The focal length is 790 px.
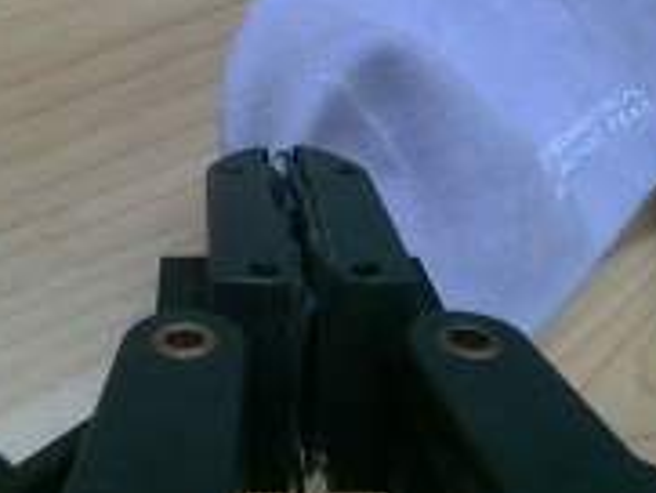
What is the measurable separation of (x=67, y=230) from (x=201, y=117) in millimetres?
45

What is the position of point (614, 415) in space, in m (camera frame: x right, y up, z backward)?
(0.060, -0.035, -0.185)

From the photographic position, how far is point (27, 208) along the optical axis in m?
0.172

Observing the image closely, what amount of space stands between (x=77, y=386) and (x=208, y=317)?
9.6 cm

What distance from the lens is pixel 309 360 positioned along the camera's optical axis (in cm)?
8.4

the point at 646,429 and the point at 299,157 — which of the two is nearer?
the point at 299,157

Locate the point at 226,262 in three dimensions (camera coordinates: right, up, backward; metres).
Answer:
(-0.010, -0.002, -0.080)

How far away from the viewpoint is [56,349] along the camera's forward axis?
16.1 cm

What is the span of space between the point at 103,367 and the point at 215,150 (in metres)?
0.059

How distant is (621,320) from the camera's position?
0.640 feet

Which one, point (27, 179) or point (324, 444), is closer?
point (324, 444)

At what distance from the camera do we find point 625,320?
195mm

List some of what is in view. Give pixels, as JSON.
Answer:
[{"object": "fabric", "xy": [520, 45]}]

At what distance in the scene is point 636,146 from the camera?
0.547ft

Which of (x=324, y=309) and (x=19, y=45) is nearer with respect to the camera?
(x=324, y=309)

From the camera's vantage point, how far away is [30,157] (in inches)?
6.99

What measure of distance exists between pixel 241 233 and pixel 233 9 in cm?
14.1

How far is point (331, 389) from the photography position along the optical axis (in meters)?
0.080
